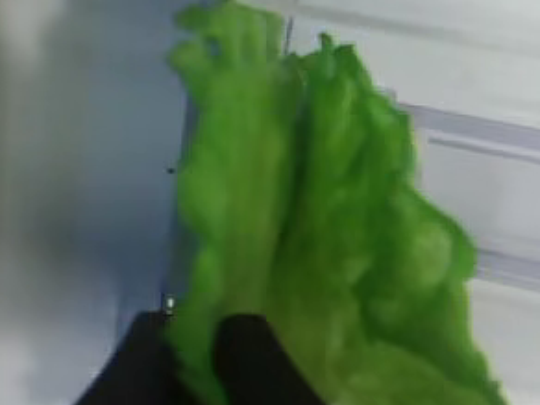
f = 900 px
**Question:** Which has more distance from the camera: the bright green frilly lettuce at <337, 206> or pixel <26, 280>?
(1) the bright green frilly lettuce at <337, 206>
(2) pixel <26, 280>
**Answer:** (2)

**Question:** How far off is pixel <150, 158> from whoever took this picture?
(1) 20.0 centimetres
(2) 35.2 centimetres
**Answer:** (1)

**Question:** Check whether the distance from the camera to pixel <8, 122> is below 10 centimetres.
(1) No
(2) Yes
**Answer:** (1)

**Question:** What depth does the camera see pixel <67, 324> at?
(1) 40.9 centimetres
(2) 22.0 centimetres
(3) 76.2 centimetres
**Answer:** (2)

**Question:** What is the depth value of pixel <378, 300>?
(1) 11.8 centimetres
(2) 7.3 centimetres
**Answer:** (1)

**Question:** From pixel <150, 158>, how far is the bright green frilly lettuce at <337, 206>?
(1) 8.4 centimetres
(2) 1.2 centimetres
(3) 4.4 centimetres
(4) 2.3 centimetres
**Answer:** (1)

